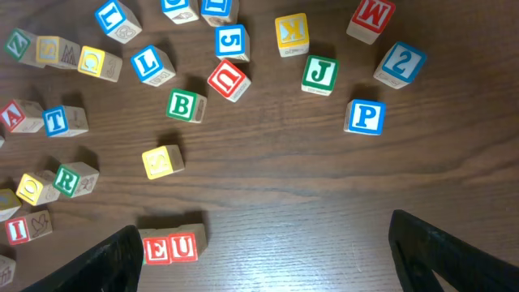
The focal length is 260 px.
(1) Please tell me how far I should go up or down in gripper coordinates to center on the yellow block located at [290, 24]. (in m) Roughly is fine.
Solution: Up 0.07 m.
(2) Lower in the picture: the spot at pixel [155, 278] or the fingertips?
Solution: The spot at pixel [155, 278].
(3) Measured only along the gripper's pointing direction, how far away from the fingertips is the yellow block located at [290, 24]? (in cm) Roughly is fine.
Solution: Around 21 cm.
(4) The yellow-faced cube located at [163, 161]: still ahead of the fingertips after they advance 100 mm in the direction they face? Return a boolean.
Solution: True
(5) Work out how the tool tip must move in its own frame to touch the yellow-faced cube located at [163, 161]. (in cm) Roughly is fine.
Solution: Left 10 cm, down 6 cm, forward 17 cm.
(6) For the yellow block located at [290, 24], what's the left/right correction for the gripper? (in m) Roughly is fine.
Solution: Right 0.03 m.
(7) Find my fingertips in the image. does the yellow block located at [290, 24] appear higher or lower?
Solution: Higher.
